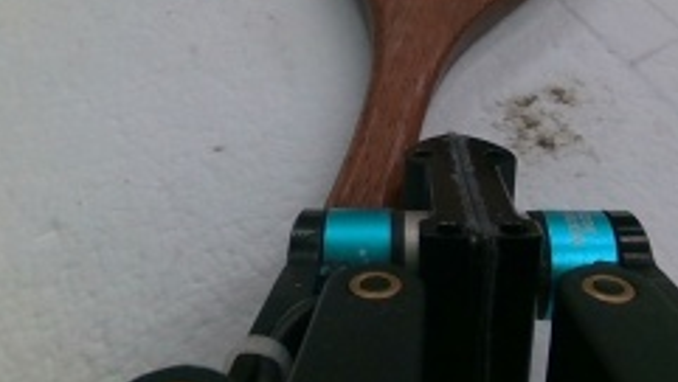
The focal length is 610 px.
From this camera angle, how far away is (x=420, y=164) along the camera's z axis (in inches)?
3.54

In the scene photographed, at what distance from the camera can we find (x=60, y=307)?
0.352 feet

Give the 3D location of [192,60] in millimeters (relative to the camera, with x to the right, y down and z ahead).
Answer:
(-31, -28, 134)

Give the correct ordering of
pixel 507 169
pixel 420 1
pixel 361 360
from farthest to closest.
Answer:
1. pixel 420 1
2. pixel 507 169
3. pixel 361 360

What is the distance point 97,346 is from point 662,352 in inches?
3.35

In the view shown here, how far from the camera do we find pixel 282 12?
0.141 metres

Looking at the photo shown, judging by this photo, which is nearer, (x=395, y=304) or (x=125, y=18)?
(x=395, y=304)

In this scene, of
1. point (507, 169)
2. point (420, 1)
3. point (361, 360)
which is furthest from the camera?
point (420, 1)

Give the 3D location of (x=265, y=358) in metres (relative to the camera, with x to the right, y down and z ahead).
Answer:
(-0.007, 0.017, 0.065)

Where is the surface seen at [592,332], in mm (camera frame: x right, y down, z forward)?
(25, 14, 60)

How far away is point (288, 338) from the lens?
0.233 feet

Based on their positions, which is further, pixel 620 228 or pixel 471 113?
pixel 471 113

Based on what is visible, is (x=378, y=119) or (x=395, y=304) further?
(x=378, y=119)

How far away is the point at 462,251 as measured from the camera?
72mm

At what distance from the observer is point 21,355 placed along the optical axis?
10.3 cm

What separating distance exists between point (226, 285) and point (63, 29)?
72mm

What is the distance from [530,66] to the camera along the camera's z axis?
5.27 inches

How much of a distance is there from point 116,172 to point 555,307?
3.40 inches

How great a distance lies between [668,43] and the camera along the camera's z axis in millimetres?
138

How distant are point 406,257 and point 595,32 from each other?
0.308 feet

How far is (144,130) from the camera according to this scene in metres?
0.125

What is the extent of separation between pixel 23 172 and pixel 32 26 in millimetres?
38
